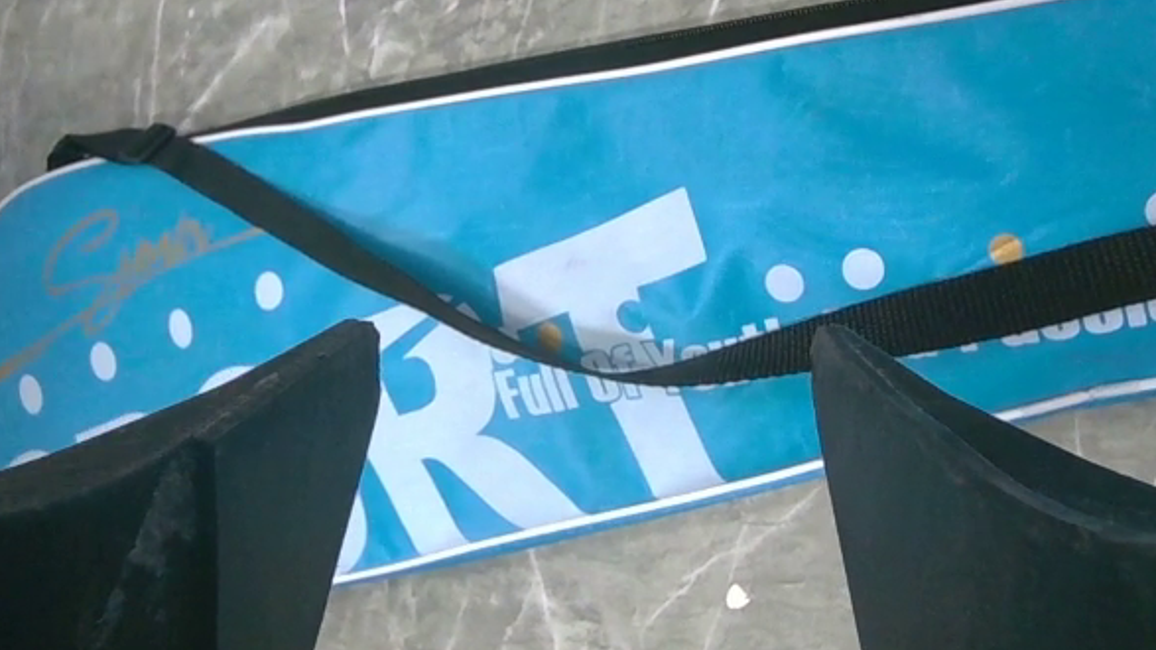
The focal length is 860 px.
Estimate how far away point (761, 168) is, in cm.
26.5
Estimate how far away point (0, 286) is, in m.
0.46
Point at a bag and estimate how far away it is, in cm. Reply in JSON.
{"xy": [1076, 176], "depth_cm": 22.3}
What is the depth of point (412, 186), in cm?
32.8
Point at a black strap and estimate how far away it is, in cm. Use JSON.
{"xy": [1145, 264], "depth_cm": 21.4}
